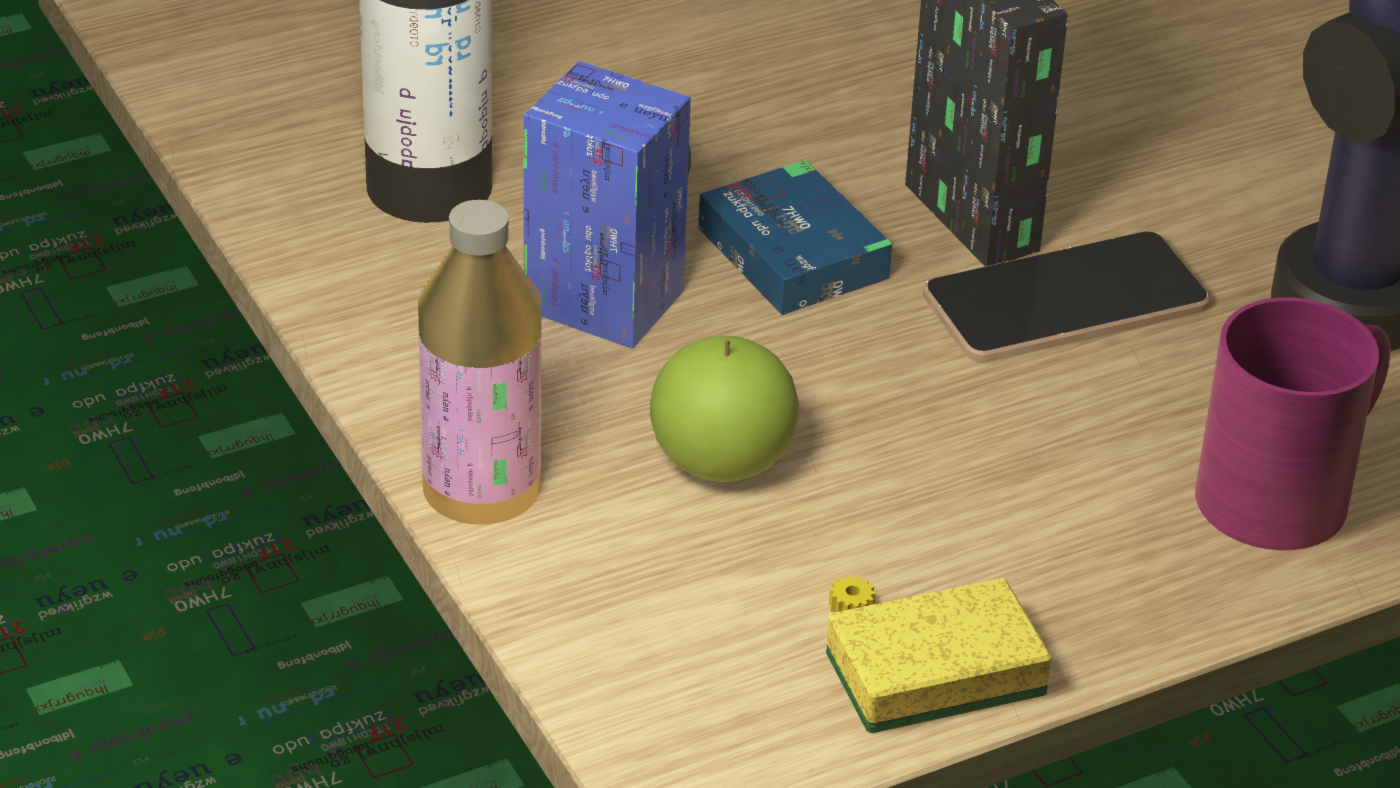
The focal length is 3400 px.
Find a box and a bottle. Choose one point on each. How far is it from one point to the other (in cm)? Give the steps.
Box: at (986, 119), depth: about 195.4 cm
Bottle: at (480, 374), depth: about 175.0 cm
Difference across the image: about 31.4 cm
Depth difference = 195.4 - 175.0 = 20.4 cm
Total distance = sqrt(difference across the image^2 + depth difference^2) = sqrt(31.4^2 + 20.4^2) = 37.4 cm
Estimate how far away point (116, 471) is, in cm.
296.8
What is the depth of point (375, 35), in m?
1.952
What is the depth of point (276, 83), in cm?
213.1
